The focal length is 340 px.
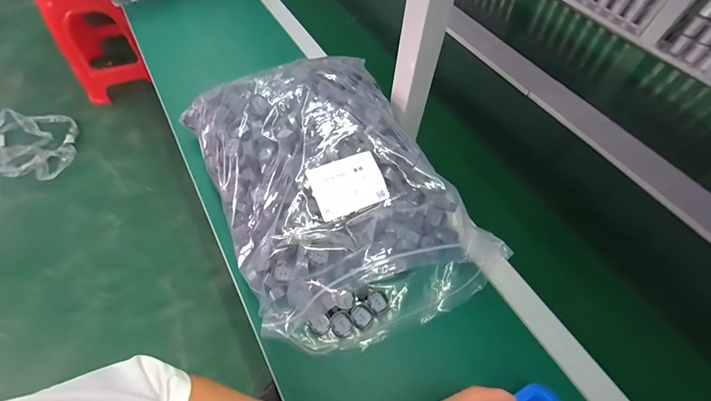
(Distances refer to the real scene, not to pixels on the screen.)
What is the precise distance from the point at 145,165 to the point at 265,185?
1.122 metres

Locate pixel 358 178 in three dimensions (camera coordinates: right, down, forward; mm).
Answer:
(3, -24, 381)

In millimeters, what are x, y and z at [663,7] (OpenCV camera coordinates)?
(682, -428, 750)

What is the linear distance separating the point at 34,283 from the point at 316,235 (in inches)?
48.15

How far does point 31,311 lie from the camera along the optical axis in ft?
3.412

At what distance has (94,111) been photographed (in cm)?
147.4

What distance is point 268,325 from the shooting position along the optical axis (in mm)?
362

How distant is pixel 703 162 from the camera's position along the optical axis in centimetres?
80.8

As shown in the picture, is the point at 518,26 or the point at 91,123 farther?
the point at 91,123

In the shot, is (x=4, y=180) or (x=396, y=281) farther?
(x=4, y=180)

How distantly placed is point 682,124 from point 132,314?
5.238 feet

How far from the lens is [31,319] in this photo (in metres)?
1.031

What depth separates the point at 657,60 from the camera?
0.797m

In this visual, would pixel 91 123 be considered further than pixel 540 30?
Yes

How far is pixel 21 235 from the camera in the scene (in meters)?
1.142

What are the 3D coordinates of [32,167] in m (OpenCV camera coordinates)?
(-1.244, -0.125, 1.307)

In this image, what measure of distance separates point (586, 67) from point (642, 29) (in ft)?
0.533

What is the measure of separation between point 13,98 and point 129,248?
1.005 m

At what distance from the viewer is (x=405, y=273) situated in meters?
0.457

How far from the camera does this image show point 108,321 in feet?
3.447

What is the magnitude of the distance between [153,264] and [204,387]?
0.981m

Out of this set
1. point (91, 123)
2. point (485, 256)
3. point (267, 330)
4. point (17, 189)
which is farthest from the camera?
point (91, 123)

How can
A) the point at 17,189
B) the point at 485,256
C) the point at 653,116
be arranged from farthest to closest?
the point at 17,189 → the point at 653,116 → the point at 485,256
